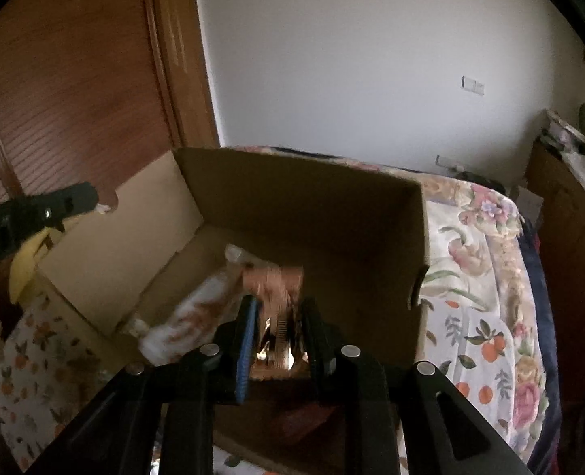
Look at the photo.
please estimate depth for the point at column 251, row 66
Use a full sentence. The camera sees the point at column 251, row 66 at a depth of 1536 mm.
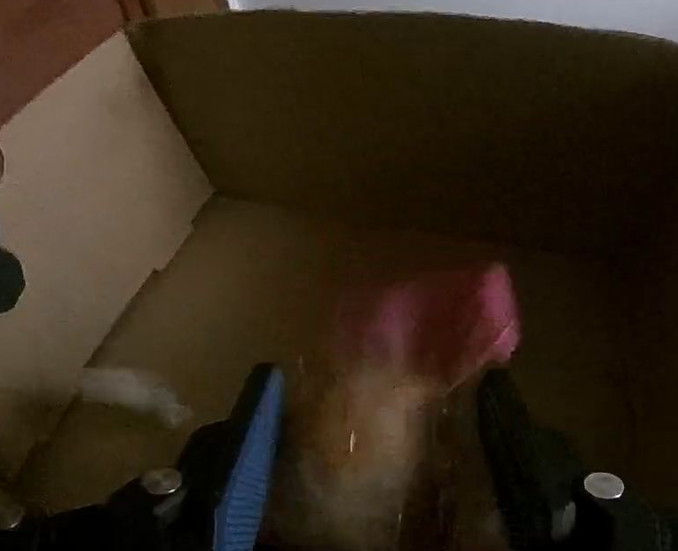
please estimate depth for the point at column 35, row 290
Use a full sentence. The camera sees the point at column 35, row 290 at a depth of 249 mm.
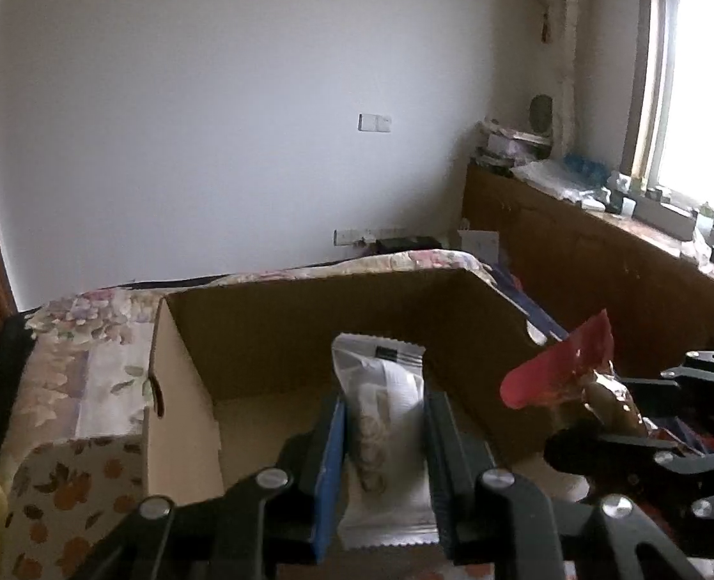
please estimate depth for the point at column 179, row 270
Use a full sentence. The camera sees the point at column 179, row 270 at a depth of 1842 mm.
